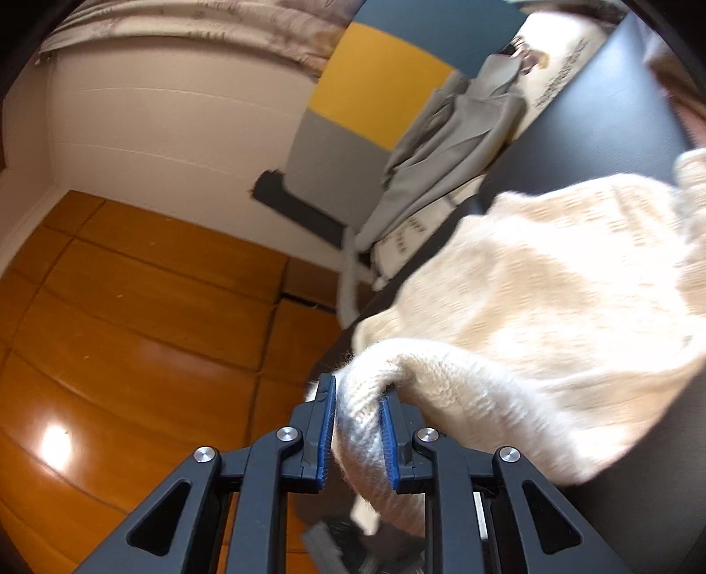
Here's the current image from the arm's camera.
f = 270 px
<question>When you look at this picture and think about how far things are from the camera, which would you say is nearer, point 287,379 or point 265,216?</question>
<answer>Point 287,379.</answer>
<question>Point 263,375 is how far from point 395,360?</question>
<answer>1128 mm.</answer>
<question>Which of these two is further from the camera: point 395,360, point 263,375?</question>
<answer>Point 263,375.</answer>
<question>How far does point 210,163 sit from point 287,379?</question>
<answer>1116 mm.</answer>
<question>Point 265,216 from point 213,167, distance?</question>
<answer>407 mm.</answer>
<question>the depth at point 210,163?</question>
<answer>1061 mm.</answer>
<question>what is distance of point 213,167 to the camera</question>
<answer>1078 mm.</answer>
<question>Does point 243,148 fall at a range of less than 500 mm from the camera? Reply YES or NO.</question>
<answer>NO.</answer>
